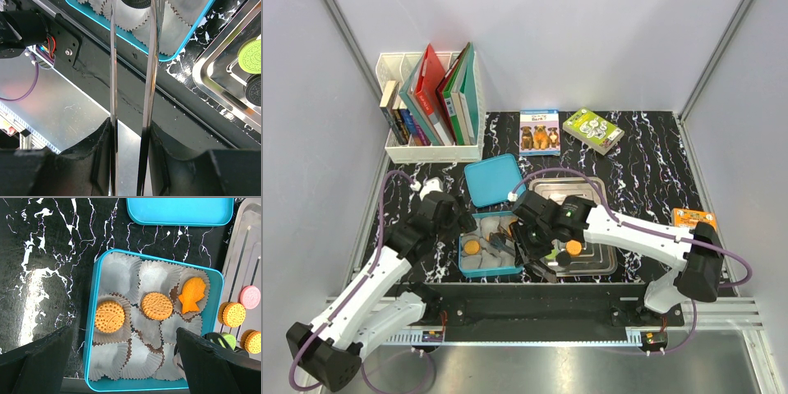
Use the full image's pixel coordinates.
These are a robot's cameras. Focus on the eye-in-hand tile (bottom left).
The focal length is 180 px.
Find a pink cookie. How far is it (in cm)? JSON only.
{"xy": [250, 296], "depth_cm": 34.2}
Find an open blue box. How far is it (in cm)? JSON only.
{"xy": [132, 389], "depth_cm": 24.9}
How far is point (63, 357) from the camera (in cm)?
12.8
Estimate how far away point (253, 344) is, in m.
0.36
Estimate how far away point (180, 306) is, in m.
0.30
